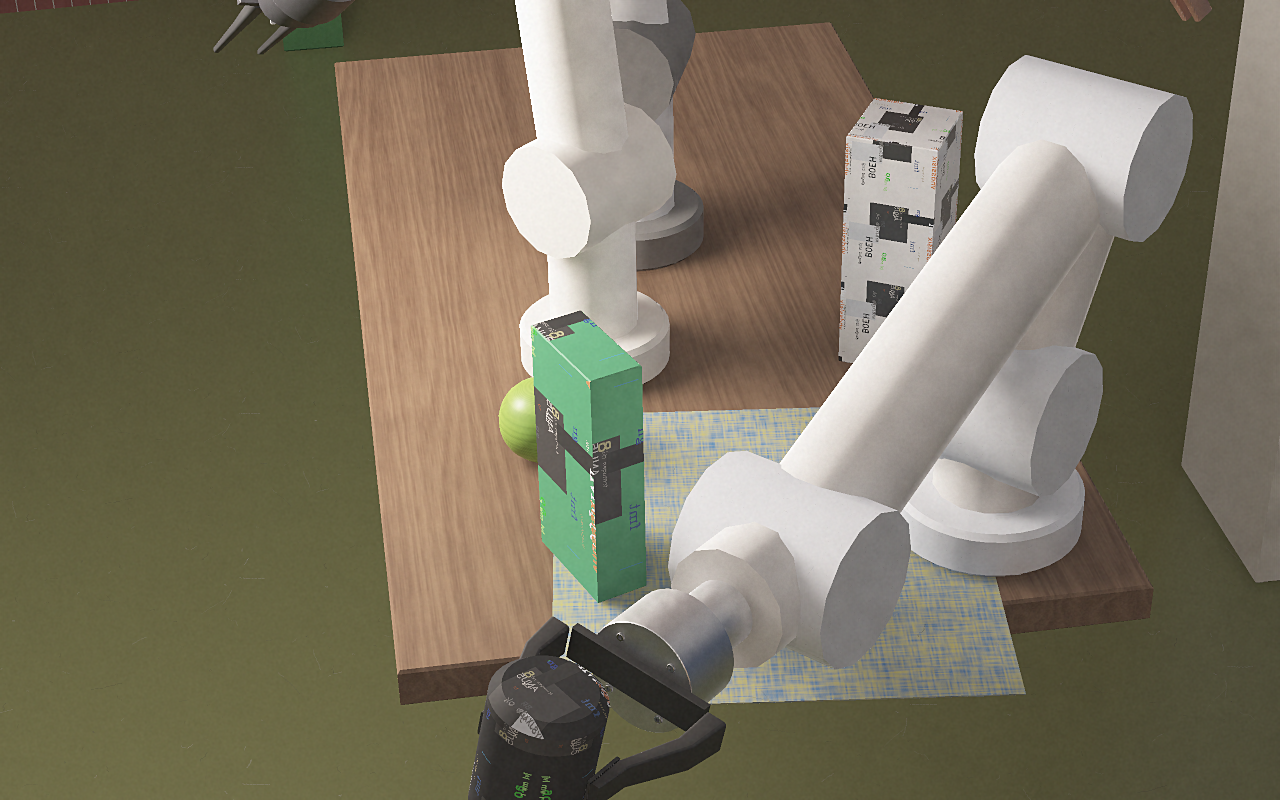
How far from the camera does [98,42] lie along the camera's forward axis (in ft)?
14.329

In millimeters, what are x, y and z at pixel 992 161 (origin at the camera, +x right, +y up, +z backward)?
(231, 156, -1472)

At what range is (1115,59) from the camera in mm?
4215

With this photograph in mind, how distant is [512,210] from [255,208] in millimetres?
2199

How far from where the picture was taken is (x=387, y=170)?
6.621ft

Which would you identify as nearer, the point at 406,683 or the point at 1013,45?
the point at 406,683

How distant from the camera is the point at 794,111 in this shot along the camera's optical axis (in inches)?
82.84

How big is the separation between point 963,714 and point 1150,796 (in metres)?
0.242

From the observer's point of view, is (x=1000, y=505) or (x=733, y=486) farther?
(x=1000, y=505)

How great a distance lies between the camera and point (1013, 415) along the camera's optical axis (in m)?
1.437

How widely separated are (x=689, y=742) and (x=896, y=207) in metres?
0.588

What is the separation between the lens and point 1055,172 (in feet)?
4.687

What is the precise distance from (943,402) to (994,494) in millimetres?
155

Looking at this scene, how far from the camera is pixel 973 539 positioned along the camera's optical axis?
148.3 centimetres

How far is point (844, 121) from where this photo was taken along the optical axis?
2084mm

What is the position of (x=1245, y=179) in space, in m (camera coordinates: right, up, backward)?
(0.746, 0.272, -2.770)

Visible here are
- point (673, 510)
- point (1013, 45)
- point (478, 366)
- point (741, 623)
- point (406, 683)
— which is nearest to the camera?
point (741, 623)
